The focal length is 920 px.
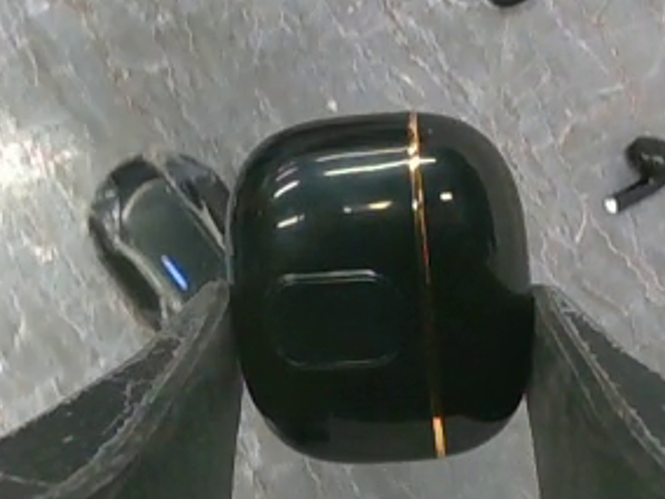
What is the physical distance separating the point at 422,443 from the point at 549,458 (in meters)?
0.02

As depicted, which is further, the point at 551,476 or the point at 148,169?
the point at 148,169

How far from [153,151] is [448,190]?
0.543 feet

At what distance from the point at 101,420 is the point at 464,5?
0.798 feet

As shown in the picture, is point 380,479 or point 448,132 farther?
point 380,479

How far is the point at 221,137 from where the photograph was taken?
0.28m

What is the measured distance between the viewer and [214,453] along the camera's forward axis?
118 mm

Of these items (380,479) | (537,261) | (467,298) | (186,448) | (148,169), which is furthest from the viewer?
(537,261)

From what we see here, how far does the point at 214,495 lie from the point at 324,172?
1.75 inches

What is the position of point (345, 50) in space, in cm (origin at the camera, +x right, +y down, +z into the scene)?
(0.5, -6.5, 29.4)

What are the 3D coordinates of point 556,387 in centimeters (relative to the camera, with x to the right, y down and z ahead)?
(2.9, 1.7, 11.6)

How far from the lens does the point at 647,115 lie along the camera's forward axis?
31.6 centimetres

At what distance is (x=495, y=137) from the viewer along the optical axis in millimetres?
300

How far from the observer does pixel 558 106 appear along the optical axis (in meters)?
0.31

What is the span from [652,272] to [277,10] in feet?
0.50

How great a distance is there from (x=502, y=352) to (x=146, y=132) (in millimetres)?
171

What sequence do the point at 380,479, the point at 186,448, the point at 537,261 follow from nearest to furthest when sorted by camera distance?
the point at 186,448 → the point at 380,479 → the point at 537,261

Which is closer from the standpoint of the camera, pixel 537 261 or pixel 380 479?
pixel 380 479

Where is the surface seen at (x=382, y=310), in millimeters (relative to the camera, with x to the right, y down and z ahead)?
(7, 8, 129)

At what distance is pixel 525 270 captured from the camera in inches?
5.28

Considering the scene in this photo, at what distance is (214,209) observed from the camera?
9.92 inches

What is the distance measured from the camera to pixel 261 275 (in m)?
0.13

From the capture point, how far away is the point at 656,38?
1.054 feet
